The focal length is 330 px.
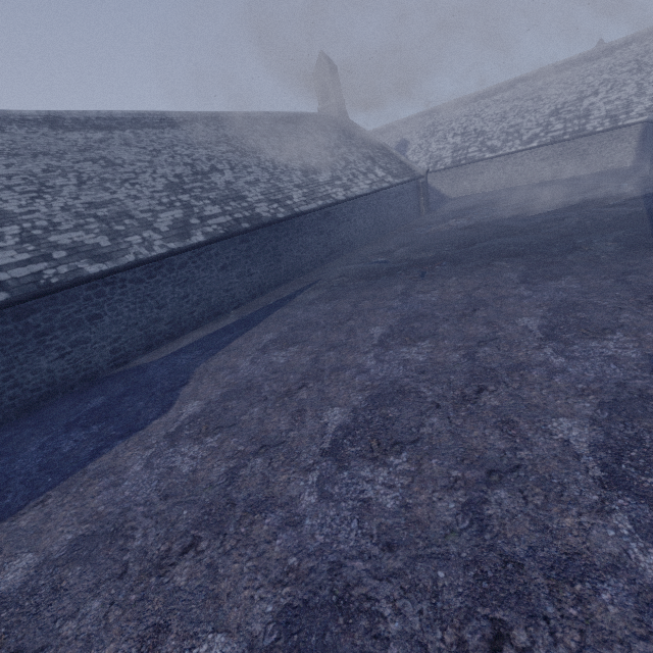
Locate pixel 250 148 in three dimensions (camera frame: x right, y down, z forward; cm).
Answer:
(-414, -970, 1780)

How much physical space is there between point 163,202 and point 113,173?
2.31 meters

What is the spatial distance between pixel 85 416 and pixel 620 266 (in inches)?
547

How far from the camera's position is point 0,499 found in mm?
5668

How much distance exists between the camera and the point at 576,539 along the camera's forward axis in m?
3.10

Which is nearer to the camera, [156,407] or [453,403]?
[453,403]

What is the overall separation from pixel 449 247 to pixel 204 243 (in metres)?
10.3

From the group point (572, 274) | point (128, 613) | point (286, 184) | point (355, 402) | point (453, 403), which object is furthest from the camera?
point (286, 184)

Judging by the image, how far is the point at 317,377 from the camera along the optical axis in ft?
22.8

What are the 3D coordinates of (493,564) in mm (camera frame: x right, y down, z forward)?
(1570, 2242, 3072)

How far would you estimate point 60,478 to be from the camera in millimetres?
5828

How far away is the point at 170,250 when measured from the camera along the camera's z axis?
11.1 meters

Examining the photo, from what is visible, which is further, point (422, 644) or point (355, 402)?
point (355, 402)

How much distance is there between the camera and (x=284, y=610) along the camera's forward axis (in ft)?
10.3

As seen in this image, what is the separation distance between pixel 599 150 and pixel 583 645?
110 feet

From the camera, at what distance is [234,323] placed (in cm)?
1166

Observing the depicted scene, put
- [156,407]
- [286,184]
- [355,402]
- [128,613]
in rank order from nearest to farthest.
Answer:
[128,613]
[355,402]
[156,407]
[286,184]

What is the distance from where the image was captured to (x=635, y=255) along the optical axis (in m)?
8.92

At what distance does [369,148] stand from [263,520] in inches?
1031

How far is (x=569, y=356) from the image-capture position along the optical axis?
5.62 metres

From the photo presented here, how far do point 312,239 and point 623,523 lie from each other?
15.3m

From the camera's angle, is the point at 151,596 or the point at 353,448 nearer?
the point at 151,596

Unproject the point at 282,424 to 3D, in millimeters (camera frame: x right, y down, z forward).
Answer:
(-780, 1730, 5738)
